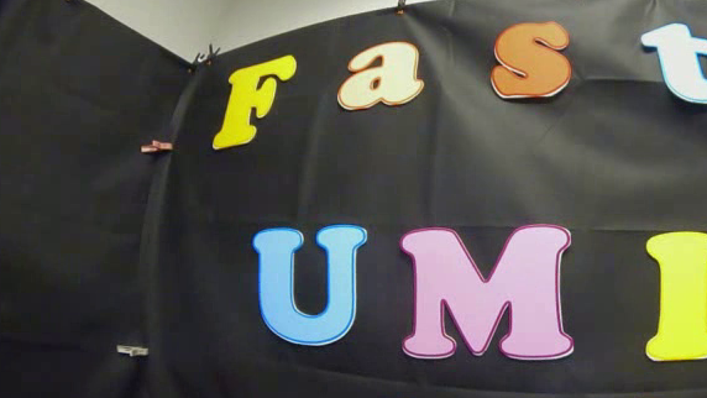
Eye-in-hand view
depth of the point at (362, 336)
In centimetres, please. Tell me briefly.

The camera is 81.9 centimeters from the point at (362, 336).

depth of the point at (654, 342)
In centimetres, please. Tell me briefly.

The camera is 52.5 centimeters from the point at (654, 342).

depth of the point at (659, 29)
In centimetres, please. Tell me briefly.

The camera is 68.9 centimeters from the point at (659, 29).

depth of the point at (436, 389)
In centimetres, please. Tell me briefly.

The camera is 70.5 centimeters from the point at (436, 389).

depth of the point at (308, 202)
In centimetres, please. Tell me briefly.

The camera is 99.0 centimeters from the point at (308, 202).

depth of the point at (457, 169)
In centimetres, please. Tell me briefly.

The camera is 82.8 centimeters from the point at (457, 169).

How far is the point at (433, 287) from me, looking through this camera in centimetres? Tell me briefly.

77.5 centimeters.

